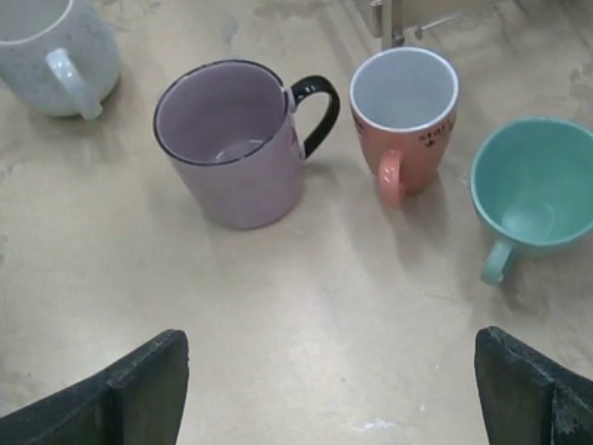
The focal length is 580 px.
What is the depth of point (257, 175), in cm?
37.0
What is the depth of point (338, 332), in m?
0.388
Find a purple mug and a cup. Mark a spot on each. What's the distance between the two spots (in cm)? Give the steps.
Purple mug: at (225, 119), depth ~ 42.1 cm
Cup: at (404, 90), depth ~ 38.5 cm
Offset in the image plane ~ 12.7 cm
Depth offset = 42.1 - 38.5 = 3.6 cm
Straight-line distance = sqrt(offset in the image plane**2 + depth offset**2) = sqrt(12.7**2 + 3.6**2) = 13.2 cm
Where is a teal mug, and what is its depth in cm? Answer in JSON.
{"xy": [545, 178], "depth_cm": 39.3}
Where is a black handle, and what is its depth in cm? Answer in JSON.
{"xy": [310, 85], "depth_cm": 38.3}
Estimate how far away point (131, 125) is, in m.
0.491
